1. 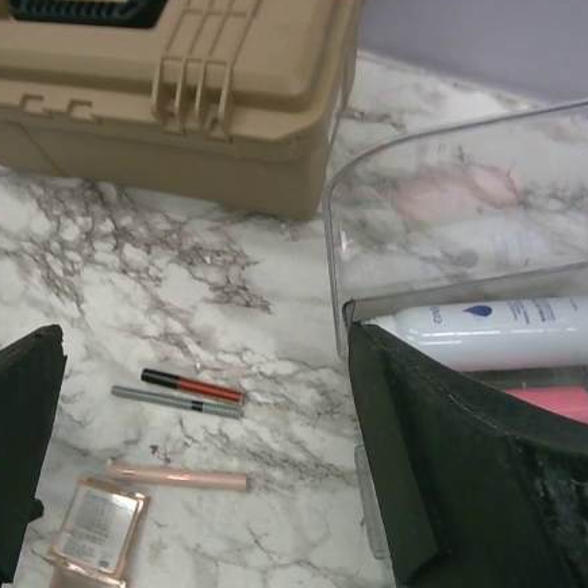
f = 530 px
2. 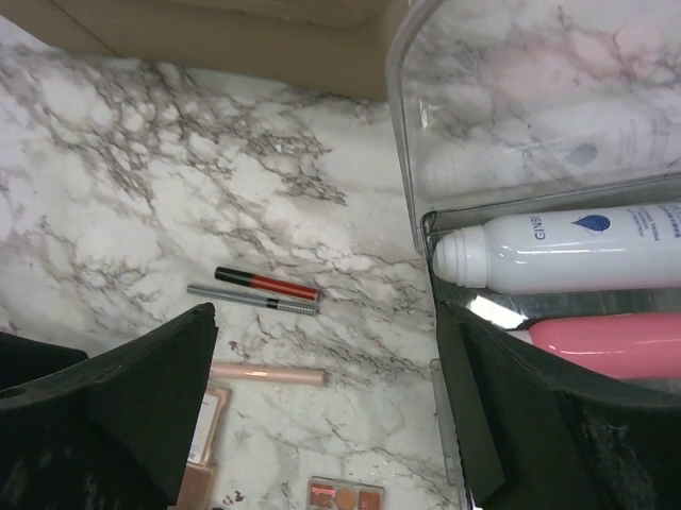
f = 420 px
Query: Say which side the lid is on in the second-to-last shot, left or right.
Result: left
